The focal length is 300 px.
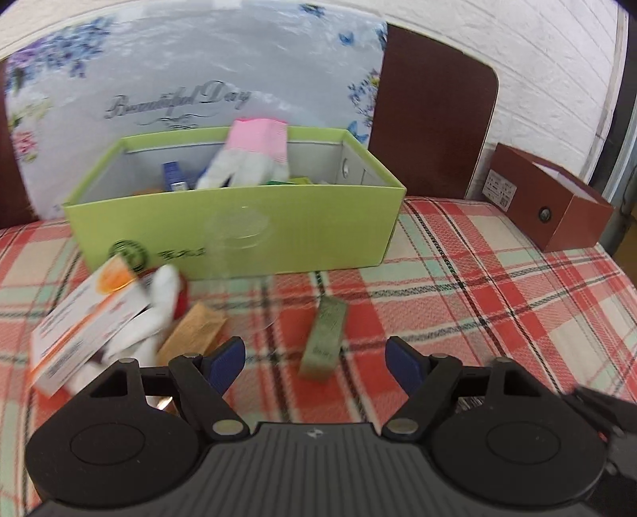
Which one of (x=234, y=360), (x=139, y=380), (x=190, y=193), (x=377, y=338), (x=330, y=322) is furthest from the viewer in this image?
(x=377, y=338)

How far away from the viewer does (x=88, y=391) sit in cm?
6.4

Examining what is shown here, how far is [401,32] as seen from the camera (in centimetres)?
26.5

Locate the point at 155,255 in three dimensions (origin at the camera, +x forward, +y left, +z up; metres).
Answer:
(0.216, 0.129, 0.011)

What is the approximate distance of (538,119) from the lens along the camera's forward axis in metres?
0.408

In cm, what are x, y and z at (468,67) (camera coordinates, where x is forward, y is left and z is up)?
(30.5, -22.0, 28.8)

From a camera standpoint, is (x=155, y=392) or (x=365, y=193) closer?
(x=155, y=392)

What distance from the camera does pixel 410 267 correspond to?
29.9cm

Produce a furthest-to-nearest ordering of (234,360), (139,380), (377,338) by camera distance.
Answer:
(377,338) → (234,360) → (139,380)

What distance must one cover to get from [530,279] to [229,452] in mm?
402

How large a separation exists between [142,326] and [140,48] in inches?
11.34

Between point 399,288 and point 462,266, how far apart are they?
0.100 metres

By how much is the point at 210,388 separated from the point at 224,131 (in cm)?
30.5

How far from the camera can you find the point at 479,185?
0.473 meters

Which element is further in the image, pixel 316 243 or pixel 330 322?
pixel 316 243

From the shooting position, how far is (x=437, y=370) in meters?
0.089

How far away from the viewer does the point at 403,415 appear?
0.212 feet

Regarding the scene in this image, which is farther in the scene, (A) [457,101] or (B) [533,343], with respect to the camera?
(A) [457,101]

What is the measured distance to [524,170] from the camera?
1.220 ft

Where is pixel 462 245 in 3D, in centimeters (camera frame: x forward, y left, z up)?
(33.6, -18.4, 3.0)

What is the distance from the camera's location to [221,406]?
0.069 metres

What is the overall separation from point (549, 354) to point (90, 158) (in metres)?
0.575

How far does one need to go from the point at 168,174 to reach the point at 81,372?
0.698ft
